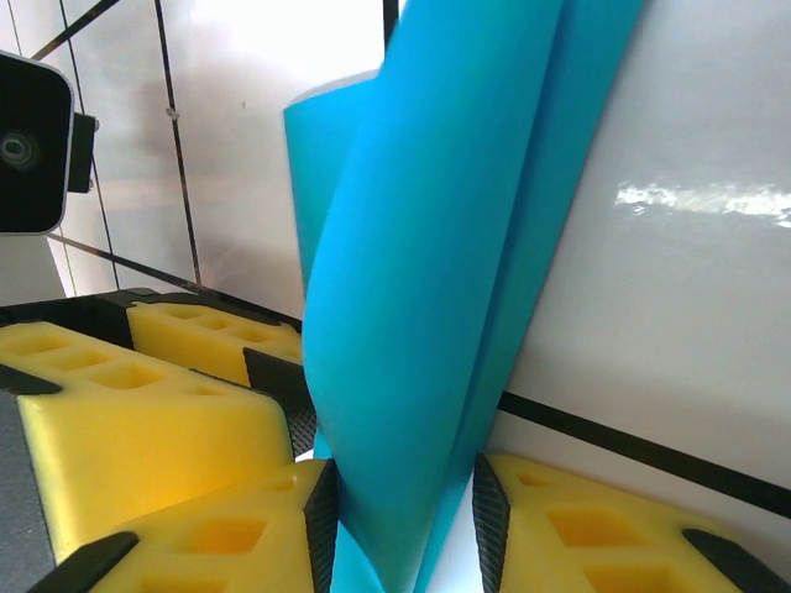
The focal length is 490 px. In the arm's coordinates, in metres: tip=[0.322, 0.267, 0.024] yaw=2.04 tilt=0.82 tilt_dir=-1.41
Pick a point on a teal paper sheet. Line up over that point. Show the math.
Teal paper sheet: at (415, 225)
Where the gripper would land: (405, 481)
Error right in the image ≈ 0.015 m
Error up in the image ≈ 0.050 m
Image right, in the arm's axes = (cos(yaw), sin(yaw)) = (cos(2.04), sin(2.04)) = (-0.452, 0.892)
Image up, in the arm's axes = (-sin(yaw), cos(yaw)) = (-0.892, -0.452)
Move = error right × image right + error up × image up = 0.015 × (-0.452, 0.892) + 0.050 × (-0.892, -0.452) = (-0.051, -0.009) m
New position = tip + move = (0.322, 0.267) + (-0.051, -0.009) = (0.271, 0.258) m
Distance to move = √((-0.051)² + (-0.009)²) = 0.052 m
Lined up before the move (within 0.02 m)? 0.052 ≥ 0.02, so no
